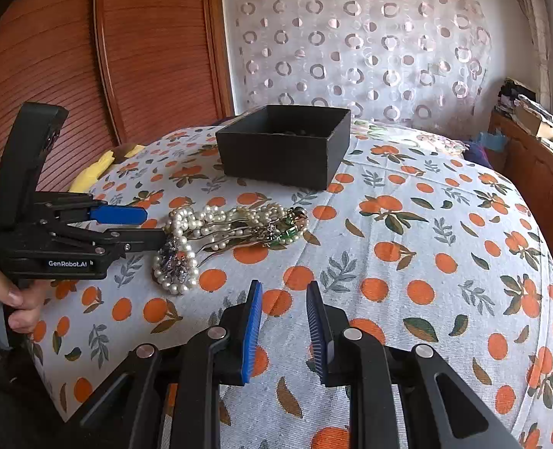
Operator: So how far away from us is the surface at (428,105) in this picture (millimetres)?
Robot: 1495mm.
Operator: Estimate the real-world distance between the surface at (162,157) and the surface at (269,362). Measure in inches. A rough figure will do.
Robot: 14in.
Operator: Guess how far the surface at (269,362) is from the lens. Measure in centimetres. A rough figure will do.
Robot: 12cm.
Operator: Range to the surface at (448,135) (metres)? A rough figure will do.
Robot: 1.54m.
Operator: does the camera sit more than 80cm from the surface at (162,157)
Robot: No.
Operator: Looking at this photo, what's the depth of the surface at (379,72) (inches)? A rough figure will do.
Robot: 60in.
